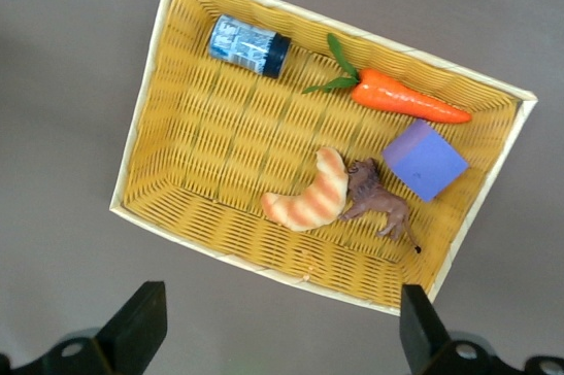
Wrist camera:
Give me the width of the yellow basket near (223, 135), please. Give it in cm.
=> 38.3
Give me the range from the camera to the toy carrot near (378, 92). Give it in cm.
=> 43.1
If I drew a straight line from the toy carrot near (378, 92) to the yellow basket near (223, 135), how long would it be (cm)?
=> 19.4
